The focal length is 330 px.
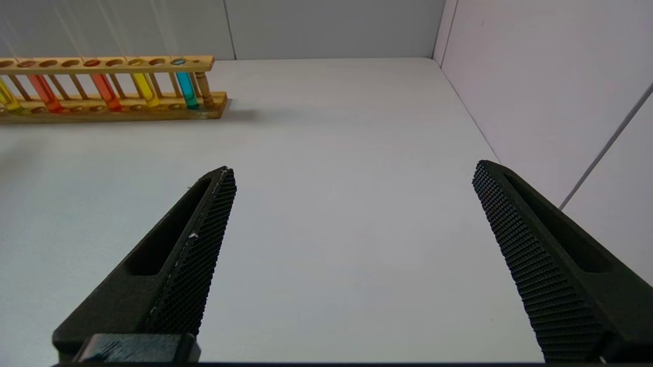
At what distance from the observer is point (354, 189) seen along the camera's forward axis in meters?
0.395

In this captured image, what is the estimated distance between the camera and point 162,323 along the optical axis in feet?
0.207

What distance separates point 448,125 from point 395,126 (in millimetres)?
86

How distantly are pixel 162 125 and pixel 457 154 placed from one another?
1.420ft

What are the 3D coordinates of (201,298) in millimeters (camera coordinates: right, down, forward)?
(-33, 28, 84)

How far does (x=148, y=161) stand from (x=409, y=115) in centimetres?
38.9

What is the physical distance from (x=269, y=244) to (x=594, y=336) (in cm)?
27.7

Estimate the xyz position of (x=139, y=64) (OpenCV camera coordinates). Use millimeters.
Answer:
(-268, -173, 464)

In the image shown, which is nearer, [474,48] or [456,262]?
[456,262]

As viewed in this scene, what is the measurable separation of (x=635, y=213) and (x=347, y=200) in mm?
251

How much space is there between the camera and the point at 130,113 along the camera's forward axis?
503mm

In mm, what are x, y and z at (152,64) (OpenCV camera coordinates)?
(-253, -177, 472)

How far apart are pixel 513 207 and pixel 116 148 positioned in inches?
19.22

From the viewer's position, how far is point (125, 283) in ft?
0.219

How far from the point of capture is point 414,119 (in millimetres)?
532

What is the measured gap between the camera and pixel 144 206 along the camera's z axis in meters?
0.351

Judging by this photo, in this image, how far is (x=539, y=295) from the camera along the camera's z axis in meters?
0.085

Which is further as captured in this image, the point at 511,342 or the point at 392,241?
the point at 392,241

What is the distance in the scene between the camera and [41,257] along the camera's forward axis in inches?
10.86

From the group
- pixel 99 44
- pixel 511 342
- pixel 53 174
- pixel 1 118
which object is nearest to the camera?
pixel 511 342

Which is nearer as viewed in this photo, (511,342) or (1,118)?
(511,342)

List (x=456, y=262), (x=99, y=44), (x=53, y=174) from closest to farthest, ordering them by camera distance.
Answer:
(x=456, y=262) < (x=53, y=174) < (x=99, y=44)

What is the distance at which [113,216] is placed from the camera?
13.09 inches
